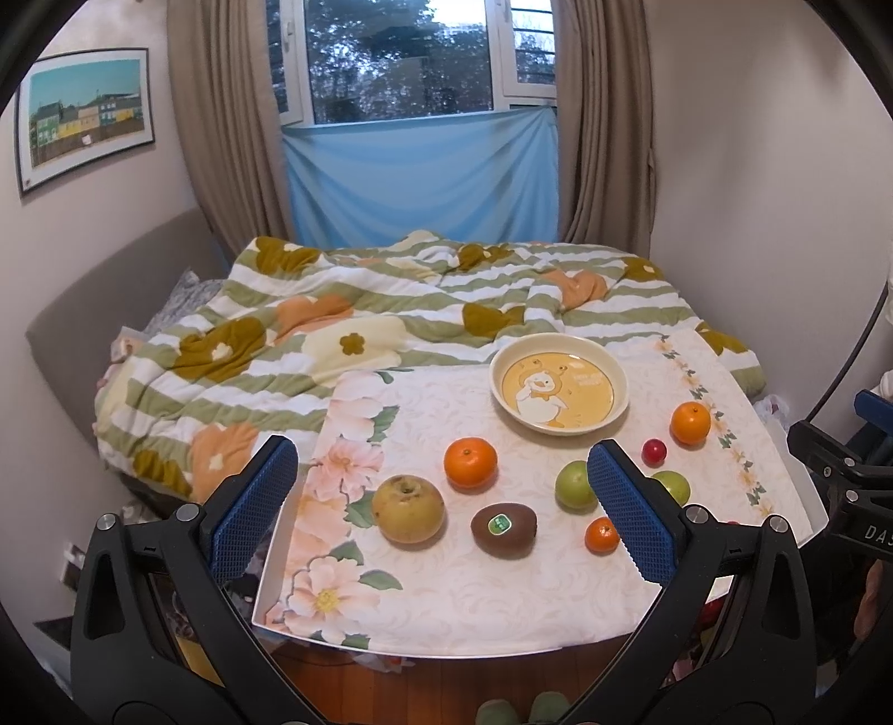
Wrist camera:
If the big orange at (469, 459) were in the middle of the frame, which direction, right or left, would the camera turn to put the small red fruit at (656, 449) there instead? Right
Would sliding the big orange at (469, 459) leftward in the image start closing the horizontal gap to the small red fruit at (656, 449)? No
